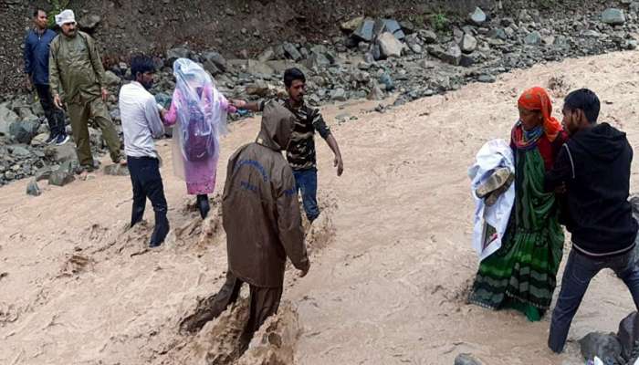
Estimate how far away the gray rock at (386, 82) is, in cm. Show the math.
Edge pixels: (381, 74), (393, 89)
Real size ~ 34.8 cm
Size in the image = sqrt((393 - 381)**2 + (89 - 74)**2) = 19 px
Focal length ~ 600 px
Depth = focal length * real size / size in the image = 600 * 34.8 / 19 = 1098.9 cm
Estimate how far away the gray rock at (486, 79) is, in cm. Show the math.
Edge pixels: (477, 78), (496, 78)
Real size ~ 31.9 cm
Size in the image = 496 - 477 = 19 px
Depth = focal length * real size / size in the image = 600 * 31.9 / 19 = 1007.4 cm
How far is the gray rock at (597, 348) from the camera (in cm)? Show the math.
Edge pixels: (579, 347), (620, 347)
Real size ~ 22.8 cm
Size in the image = 620 - 579 = 41 px
Depth = focal length * real size / size in the image = 600 * 22.8 / 41 = 333.7 cm
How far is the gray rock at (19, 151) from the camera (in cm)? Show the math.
Edge pixels: (9, 150), (29, 150)
Real size ~ 27.3 cm
Size in the image = 29 - 9 = 20 px
Depth = focal length * real size / size in the image = 600 * 27.3 / 20 = 819.0 cm
